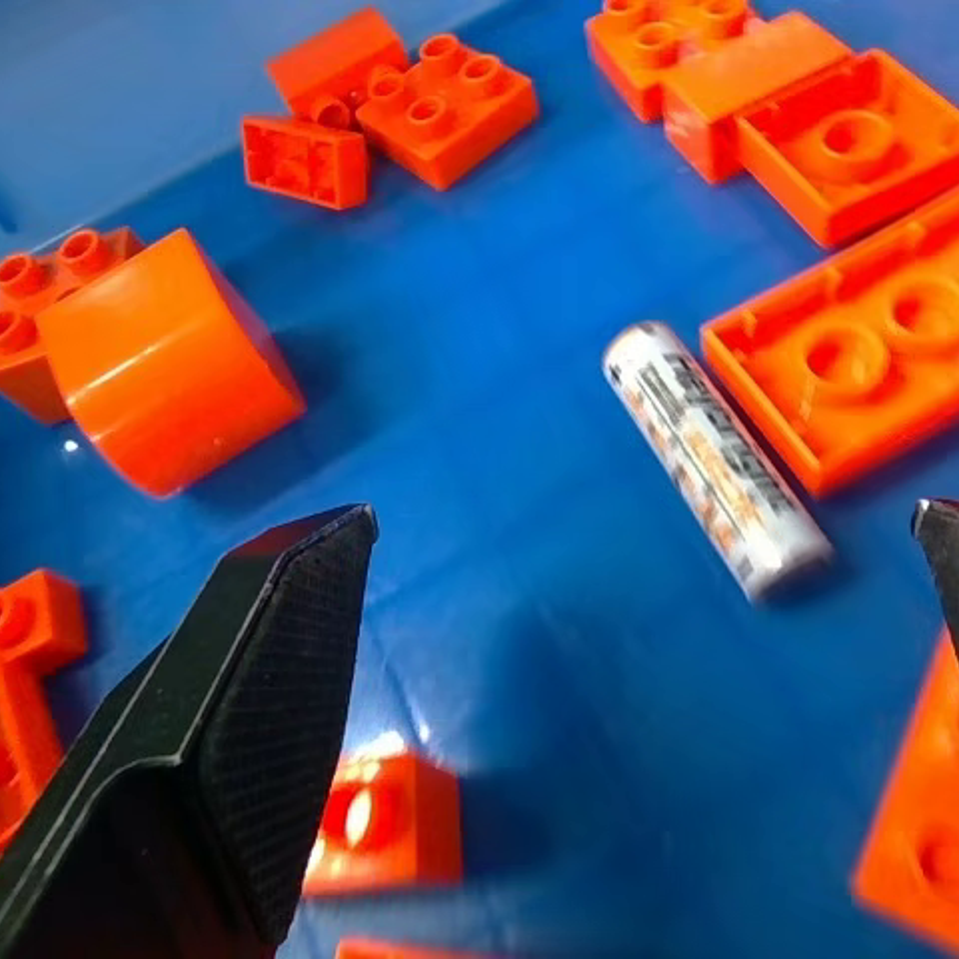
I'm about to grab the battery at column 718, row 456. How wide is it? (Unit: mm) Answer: About 14 millimetres, judging by the image.
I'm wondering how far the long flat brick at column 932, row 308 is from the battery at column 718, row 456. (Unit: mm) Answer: My estimate is 45 millimetres.
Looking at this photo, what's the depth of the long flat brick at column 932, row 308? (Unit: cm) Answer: 12.8 centimetres from the camera.
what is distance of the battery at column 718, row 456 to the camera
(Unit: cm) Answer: About 12.0 centimetres from the camera.
